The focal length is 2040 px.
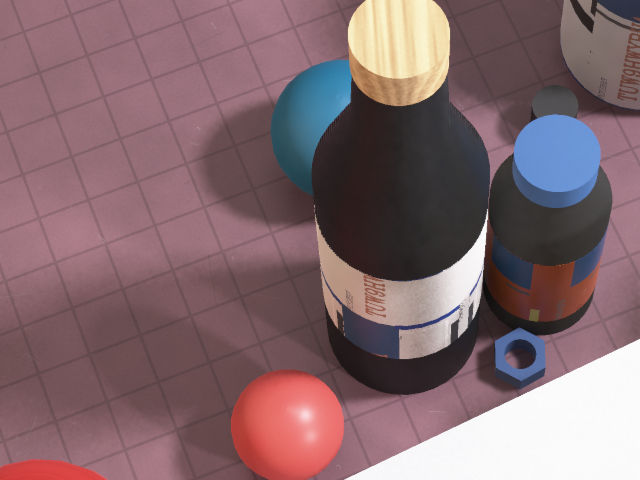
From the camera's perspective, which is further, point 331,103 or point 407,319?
point 331,103

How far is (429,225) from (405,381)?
13.4cm

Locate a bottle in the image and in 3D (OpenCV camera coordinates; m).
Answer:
[546, 227], at (0.080, -0.004, 0.723)

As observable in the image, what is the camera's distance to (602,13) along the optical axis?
0.783 metres

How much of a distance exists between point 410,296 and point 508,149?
15.2 cm

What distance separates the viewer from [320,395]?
0.760 m

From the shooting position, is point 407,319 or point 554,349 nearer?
point 407,319

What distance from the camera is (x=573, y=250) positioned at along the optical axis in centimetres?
73.2

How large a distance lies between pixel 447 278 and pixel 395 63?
0.127m

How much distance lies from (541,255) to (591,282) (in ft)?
0.169

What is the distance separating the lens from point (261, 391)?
2.490 ft

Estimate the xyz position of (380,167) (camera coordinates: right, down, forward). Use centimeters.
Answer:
(1.9, -2.3, 64.5)

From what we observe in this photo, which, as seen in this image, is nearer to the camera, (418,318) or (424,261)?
(424,261)

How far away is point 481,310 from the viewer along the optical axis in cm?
81.1

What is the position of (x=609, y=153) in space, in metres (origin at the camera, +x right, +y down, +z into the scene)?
(0.119, -0.035, 0.837)

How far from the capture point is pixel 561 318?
792mm

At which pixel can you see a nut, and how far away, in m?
(524, 343), 0.798 m

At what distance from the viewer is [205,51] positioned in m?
0.864

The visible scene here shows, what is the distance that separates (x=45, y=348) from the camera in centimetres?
81.2
